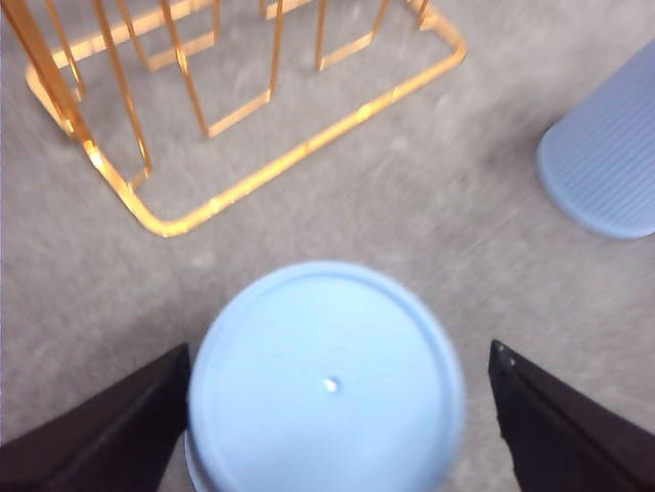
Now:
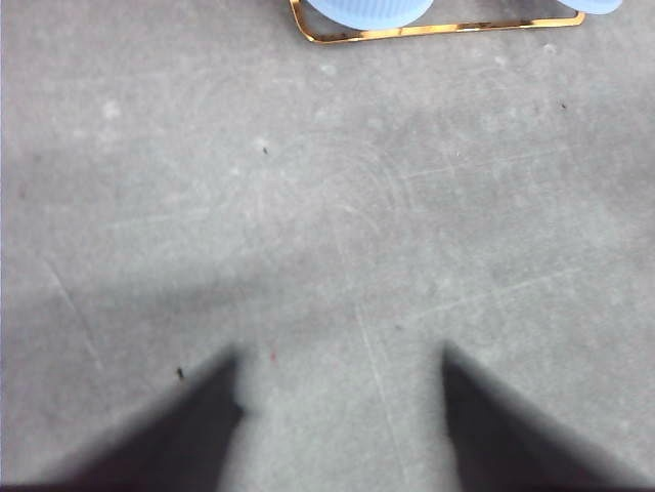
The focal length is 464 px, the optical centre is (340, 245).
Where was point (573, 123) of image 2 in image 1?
[512, 174]
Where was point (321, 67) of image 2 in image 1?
[192, 259]
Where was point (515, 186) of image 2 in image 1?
[483, 287]
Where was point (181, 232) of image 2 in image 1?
out of view
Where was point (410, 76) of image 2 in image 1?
[305, 214]
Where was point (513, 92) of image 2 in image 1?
[430, 172]
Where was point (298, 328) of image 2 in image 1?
out of view
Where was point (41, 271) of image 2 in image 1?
out of view
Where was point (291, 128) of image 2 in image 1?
hidden
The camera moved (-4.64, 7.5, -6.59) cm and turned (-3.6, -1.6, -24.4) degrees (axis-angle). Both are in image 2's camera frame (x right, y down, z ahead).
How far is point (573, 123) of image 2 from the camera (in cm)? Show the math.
Match in image 1: (512, 174)
Lens distortion: small
Corrected for the turn = (512, 174) rotated by (3.6, 1.6, 24.4) degrees = (548, 226)
Parallax in y = 226 - 123 = 103 px
Pixels from centre = 226 - 245 = -19 px
Depth = (focal length * move down - pixels from centre * move ahead) / parallax = (464 * 7.5 - (-19) * (-6.59)) / 103 = (3480 - 125.21) / 103 = 3354.79 / 103 = 32.6 cm
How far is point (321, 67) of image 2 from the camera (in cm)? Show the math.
Match in image 1: (192, 259)
Lens distortion: small
Corrected for the turn = (192, 259) rotated by (3.6, 1.6, 24.4) degrees = (219, 171)
Parallax in y = 171 - 67 = 104 px
Pixels from centre = 171 - 245 = -74 px
Depth = (focal length * move down - pixels from centre * move ahead) / parallax = (464 * 7.5 - (-74) * (-6.59)) / 104 = (3480 - 487.66) / 104 = 2992.34 / 104 = 28.8 cm
